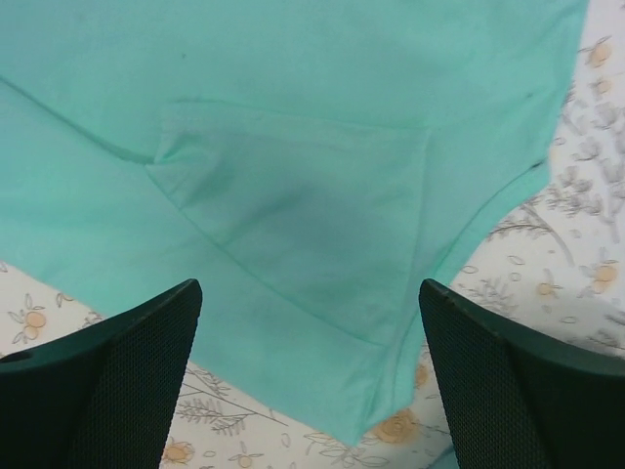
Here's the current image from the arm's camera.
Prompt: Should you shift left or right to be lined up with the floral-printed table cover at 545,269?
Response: Right.

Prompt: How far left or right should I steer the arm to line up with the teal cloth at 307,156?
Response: 0.3 cm left.

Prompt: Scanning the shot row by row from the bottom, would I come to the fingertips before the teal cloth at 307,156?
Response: Yes.

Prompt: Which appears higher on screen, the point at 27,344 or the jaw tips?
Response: The jaw tips.

